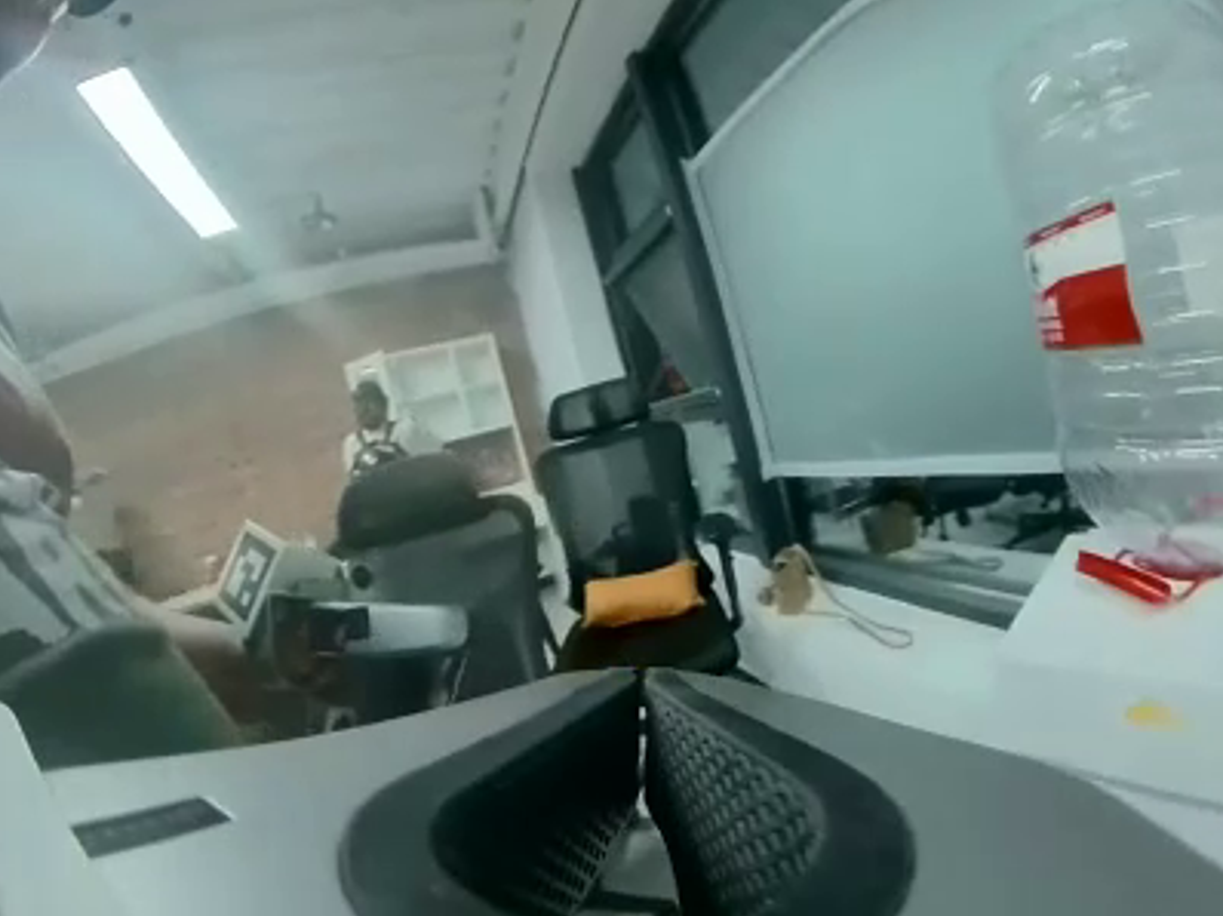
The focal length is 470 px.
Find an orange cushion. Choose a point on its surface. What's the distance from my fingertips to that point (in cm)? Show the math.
Where the fingertips would meet: at (626, 662), depth ≈ 10.7 cm
Orange cushion: at (643, 597), depth ≈ 134.9 cm
Ahead = object depth - fingertip depth = 134.9 - 10.7 = 124.2 cm
Right of the fingertips ≈ -2.6 cm
Down from the fingertips ≈ 41.0 cm
Straight-line distance = sqrt(ahead^2 + right^2 + down^2) = sqrt(124.2^2 + (-2.6)^2 + 41.0^2) = 130.8 cm
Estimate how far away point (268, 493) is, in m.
2.505
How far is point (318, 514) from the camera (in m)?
2.622
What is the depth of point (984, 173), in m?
0.804
